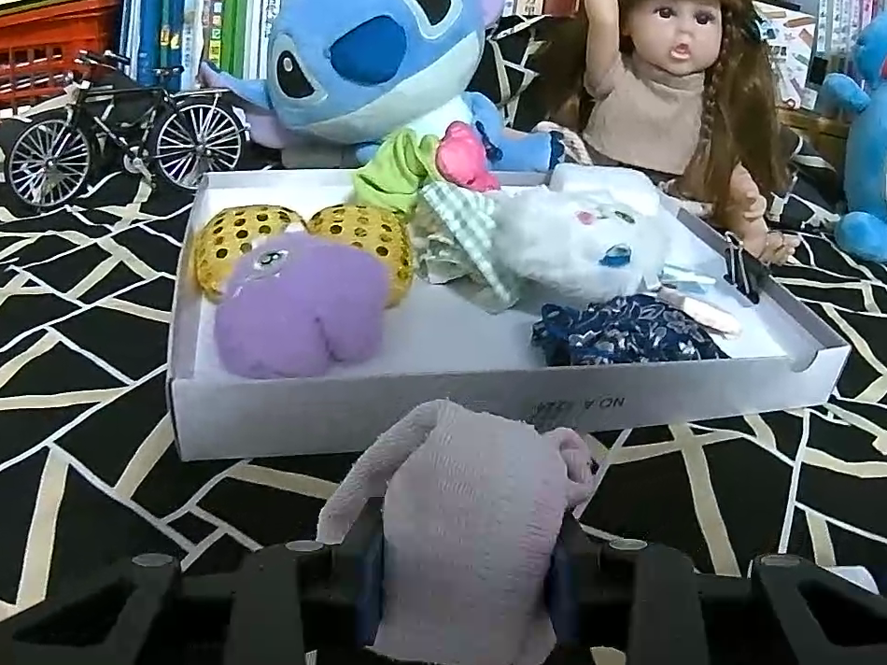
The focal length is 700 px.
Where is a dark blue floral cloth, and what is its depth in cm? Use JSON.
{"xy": [625, 333], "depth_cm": 29.4}
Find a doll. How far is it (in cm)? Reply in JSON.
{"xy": [671, 67], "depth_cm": 45.5}
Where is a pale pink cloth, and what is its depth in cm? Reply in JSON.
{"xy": [475, 516], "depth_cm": 11.7}
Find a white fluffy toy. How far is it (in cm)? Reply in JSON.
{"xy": [578, 235], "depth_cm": 30.1}
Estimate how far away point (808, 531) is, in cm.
24.4
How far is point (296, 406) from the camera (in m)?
0.233
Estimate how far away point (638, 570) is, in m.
0.091
